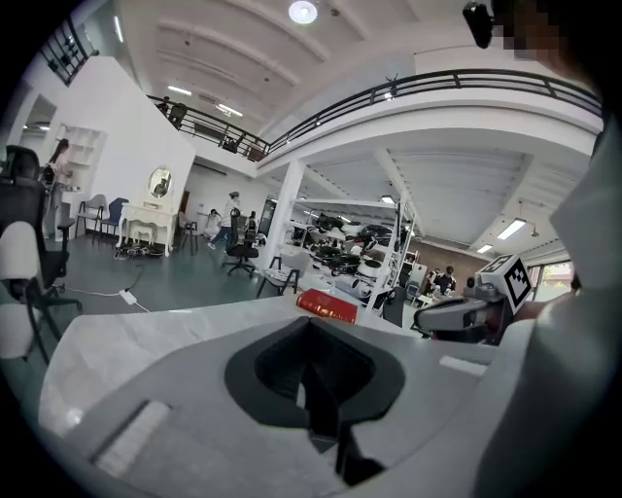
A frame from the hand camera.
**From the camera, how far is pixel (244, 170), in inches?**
Roughly 164.6 inches.

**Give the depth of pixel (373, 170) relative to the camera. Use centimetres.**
262.8 centimetres from the camera.

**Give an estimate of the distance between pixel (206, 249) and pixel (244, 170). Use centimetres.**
Just about 271.6 centimetres.

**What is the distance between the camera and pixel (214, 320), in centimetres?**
Estimated at 38.9 centimetres.

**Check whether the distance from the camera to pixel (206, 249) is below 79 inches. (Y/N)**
N

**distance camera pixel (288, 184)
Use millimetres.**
2660 millimetres, roughly.

